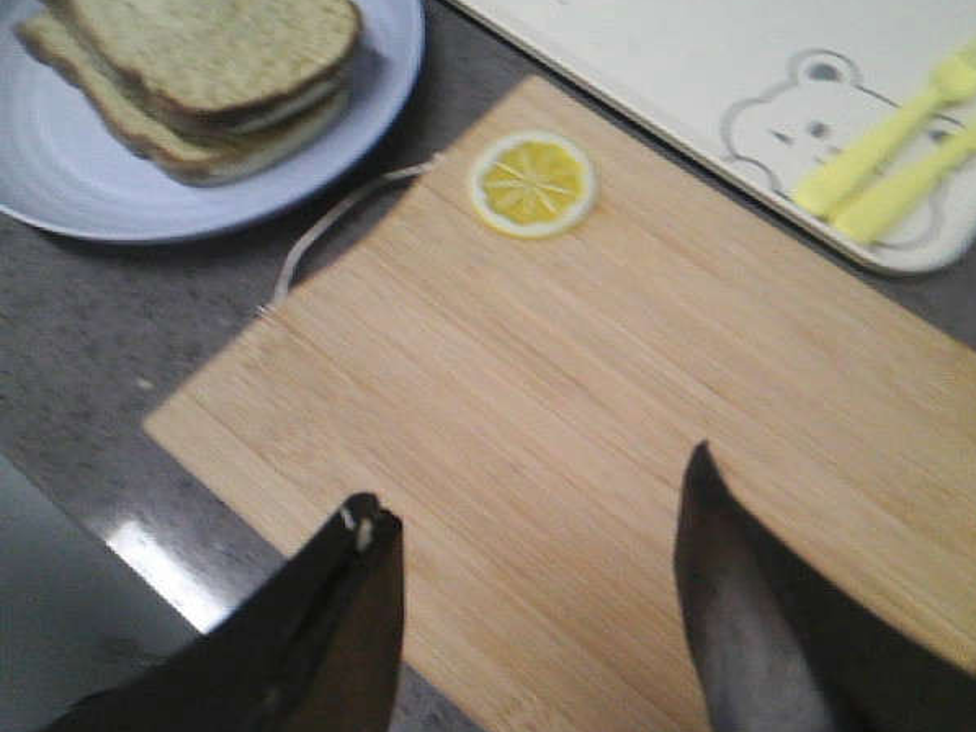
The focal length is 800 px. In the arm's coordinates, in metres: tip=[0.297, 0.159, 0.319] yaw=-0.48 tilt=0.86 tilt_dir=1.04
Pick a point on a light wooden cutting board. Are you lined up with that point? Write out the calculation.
Light wooden cutting board: pixel (520, 392)
Spot straight below the gripper: (511, 676)
Error right in the picture ≈ 0.005 m
Error up in the picture ≈ 0.104 m
Picture right, in the arm's axes = (cos(yaw), sin(yaw)) = (cos(-0.48), sin(-0.48)) = (0.887, -0.462)
Picture up, in the arm's axes = (-sin(yaw), cos(yaw)) = (0.462, 0.887)
Move = error right · picture right + error up · picture up = 0.005 · (0.887, -0.462) + 0.104 · (0.462, 0.887) = (0.052, 0.090) m
New position = tip + move = (0.297, 0.159) + (0.052, 0.090) = (0.349, 0.249) m
Length of the move = √(0.052² + 0.090²) = 0.104 m
Lined up (within 0.02 m)? 0.104 ≥ 0.02, so no
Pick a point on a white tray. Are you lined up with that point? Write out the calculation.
White tray: pixel (725, 49)
Spot straight below the gripper: (511, 676)
Error right in the picture ≈ 0.116 m
Error up in the picture ≈ 0.305 m
Picture right, in the arm's axes = (cos(yaw), sin(yaw)) = (cos(-0.48), sin(-0.48)) = (0.887, -0.462)
Picture up, in the arm's axes = (-sin(yaw), cos(yaw)) = (0.462, 0.887)
Move = error right · picture right + error up · picture up = 0.116 · (0.887, -0.462) + 0.305 · (0.462, 0.887) = (0.244, 0.217) m
New position = tip + move = (0.297, 0.159) + (0.244, 0.217) = (0.541, 0.376) m
Length of the move = √(0.244² + 0.217²) = 0.327 m
Lined up (within 0.02 m)? 0.327 ≥ 0.02, so no
